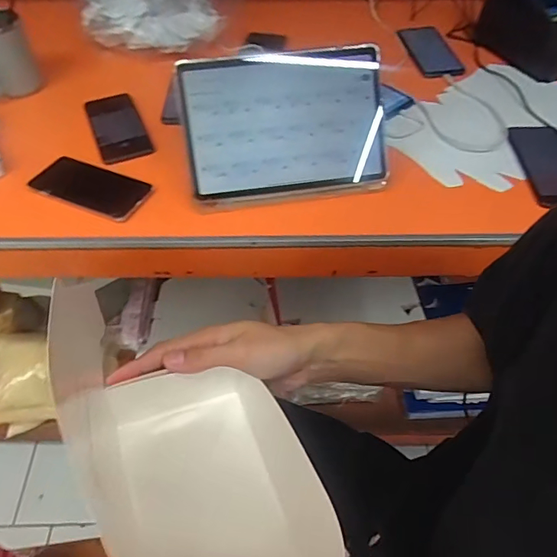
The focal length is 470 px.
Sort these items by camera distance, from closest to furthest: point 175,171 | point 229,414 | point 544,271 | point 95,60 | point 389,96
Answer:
point 544,271, point 229,414, point 175,171, point 389,96, point 95,60

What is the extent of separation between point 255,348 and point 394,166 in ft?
1.260

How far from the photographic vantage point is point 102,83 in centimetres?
90.6

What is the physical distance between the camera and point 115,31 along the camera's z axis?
0.802 metres

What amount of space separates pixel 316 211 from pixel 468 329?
247 mm

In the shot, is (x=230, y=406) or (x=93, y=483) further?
(x=230, y=406)

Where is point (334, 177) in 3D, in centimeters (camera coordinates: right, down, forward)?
(7.3, -13.2, 61.0)

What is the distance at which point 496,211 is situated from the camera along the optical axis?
0.617 m

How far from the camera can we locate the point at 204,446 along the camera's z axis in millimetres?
402

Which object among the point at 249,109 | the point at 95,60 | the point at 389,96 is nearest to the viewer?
the point at 249,109

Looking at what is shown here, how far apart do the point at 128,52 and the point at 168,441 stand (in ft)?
2.321

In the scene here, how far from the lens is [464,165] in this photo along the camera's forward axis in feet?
2.129

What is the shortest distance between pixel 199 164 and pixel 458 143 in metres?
0.375

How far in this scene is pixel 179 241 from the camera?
57.3 centimetres

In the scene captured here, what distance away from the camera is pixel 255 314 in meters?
1.202

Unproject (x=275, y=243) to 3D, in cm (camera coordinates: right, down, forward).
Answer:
(-0.3, -4.2, 57.2)

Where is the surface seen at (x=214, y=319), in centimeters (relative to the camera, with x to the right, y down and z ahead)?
(-16.3, 10.4, 119.7)

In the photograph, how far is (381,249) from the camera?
578 millimetres

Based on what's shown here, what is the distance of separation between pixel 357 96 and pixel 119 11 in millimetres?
477

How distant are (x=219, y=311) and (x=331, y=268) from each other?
64.1 cm

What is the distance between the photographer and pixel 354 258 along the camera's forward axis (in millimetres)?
590

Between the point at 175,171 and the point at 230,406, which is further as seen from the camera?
the point at 175,171
